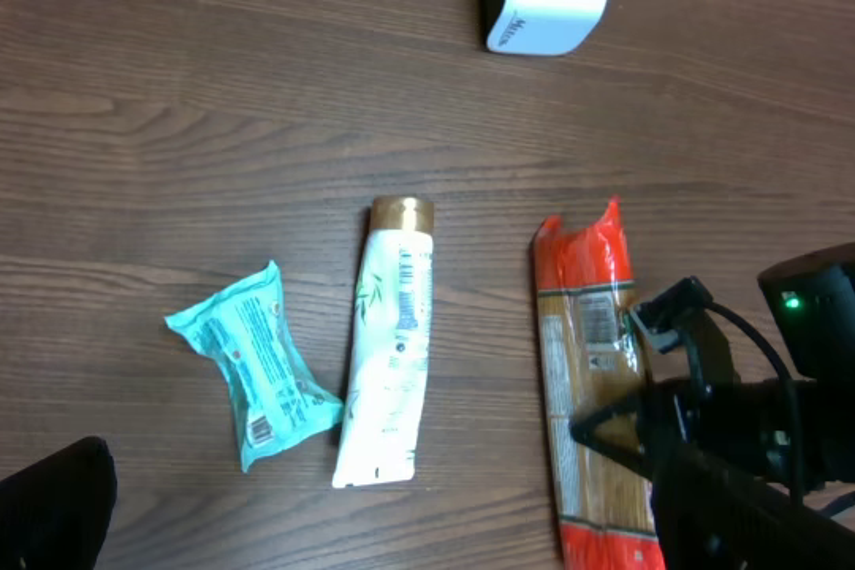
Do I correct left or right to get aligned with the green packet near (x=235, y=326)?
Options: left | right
left
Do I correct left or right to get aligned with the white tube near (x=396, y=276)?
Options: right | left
right
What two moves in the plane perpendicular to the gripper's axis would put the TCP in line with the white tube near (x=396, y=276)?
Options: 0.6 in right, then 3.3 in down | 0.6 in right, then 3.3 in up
0.6 in right, then 3.3 in down
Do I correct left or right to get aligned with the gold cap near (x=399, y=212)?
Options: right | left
right
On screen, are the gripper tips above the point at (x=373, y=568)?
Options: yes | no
yes
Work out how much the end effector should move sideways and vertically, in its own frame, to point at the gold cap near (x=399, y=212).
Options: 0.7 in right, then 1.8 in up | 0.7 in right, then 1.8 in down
0.7 in right, then 1.8 in down
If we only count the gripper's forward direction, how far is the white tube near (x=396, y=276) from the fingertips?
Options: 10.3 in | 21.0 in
10.3 in
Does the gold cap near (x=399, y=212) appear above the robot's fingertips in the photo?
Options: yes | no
yes
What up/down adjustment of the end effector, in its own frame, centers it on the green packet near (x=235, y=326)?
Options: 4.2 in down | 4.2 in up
4.2 in down
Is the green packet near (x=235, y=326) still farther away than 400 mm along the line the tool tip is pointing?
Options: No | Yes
No
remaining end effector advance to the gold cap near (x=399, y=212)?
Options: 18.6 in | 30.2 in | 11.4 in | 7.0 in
11.4 in
